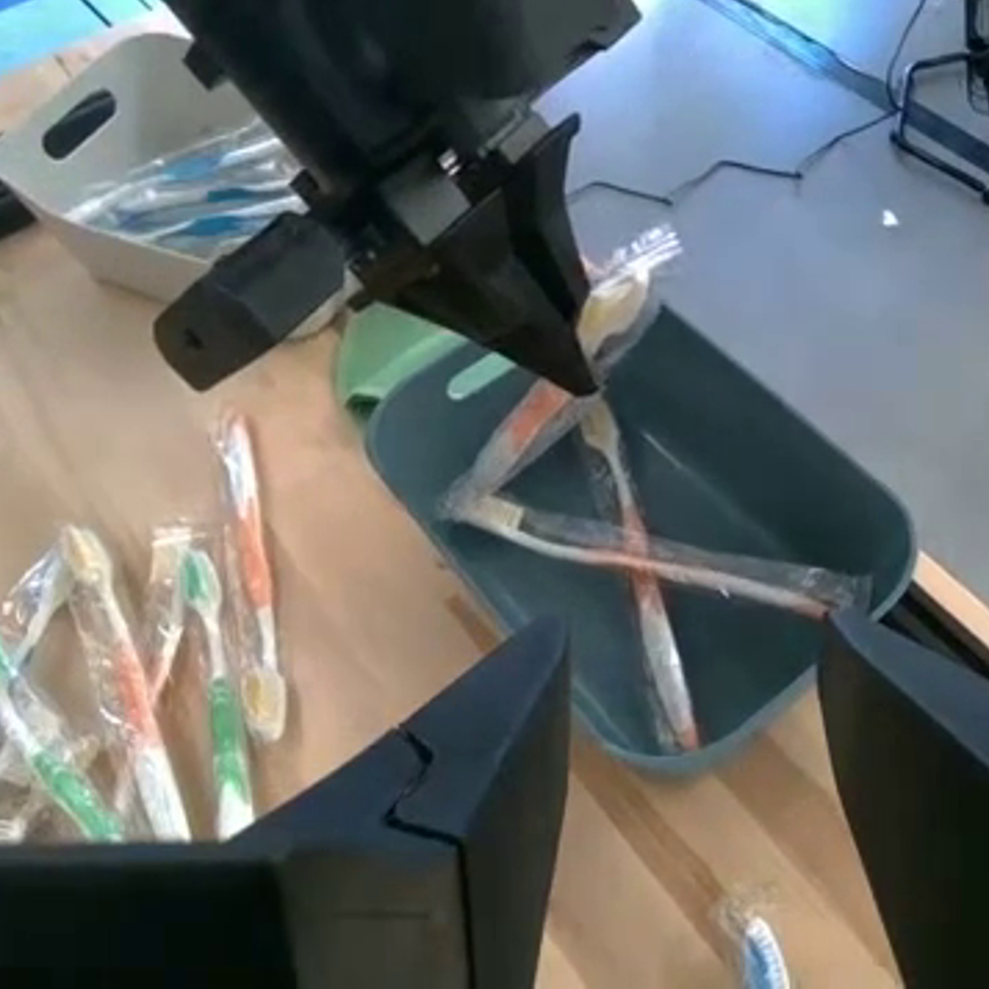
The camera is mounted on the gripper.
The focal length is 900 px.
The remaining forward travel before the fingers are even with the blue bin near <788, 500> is 26.5 cm.
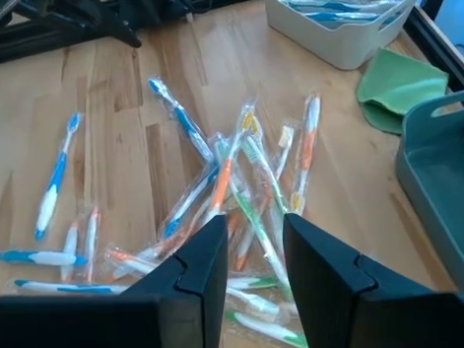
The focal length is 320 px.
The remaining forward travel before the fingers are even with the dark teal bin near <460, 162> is 24.2 cm.
